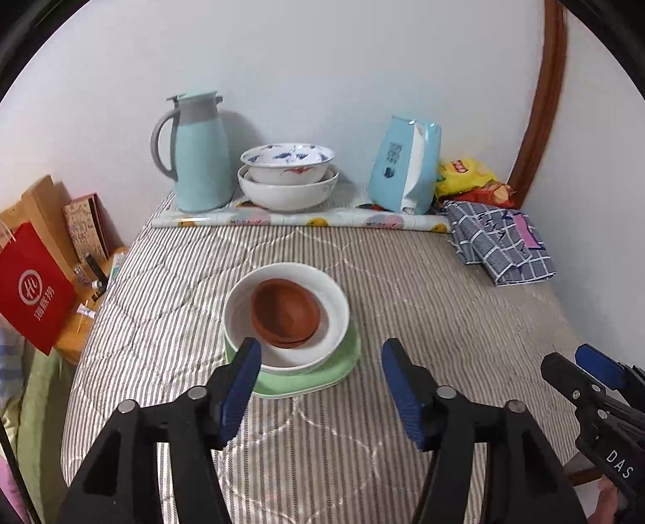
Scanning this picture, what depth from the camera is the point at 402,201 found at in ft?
1.574

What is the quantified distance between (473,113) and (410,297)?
20.76 inches

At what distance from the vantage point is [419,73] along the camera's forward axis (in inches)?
16.96

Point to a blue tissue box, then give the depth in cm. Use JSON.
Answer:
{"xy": [404, 167], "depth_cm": 44.6}

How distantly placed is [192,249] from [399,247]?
36.2 centimetres

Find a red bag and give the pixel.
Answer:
(31, 288)

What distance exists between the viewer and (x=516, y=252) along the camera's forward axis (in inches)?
16.66

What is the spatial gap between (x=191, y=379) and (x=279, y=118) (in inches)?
20.38

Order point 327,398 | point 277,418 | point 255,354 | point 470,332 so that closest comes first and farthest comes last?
point 255,354, point 277,418, point 327,398, point 470,332

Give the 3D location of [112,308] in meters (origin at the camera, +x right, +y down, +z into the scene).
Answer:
(-0.325, 0.065, 0.291)

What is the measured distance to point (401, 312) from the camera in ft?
1.108

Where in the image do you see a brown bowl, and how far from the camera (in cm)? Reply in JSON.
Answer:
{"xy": [285, 313], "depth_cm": 26.3}

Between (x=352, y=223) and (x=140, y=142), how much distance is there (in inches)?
21.76

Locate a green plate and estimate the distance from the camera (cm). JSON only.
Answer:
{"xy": [334, 373], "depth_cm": 23.6}

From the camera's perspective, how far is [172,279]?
347mm

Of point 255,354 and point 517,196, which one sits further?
point 517,196

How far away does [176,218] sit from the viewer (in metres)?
0.428

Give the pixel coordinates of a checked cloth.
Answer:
(499, 247)

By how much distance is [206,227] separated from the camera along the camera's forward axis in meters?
0.440

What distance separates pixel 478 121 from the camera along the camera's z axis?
501mm

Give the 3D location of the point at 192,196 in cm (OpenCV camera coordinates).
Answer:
(-25.5, -13.2, 44.3)

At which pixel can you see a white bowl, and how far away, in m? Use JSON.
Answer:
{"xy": [332, 299], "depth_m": 0.263}

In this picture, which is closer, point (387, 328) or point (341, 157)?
point (387, 328)
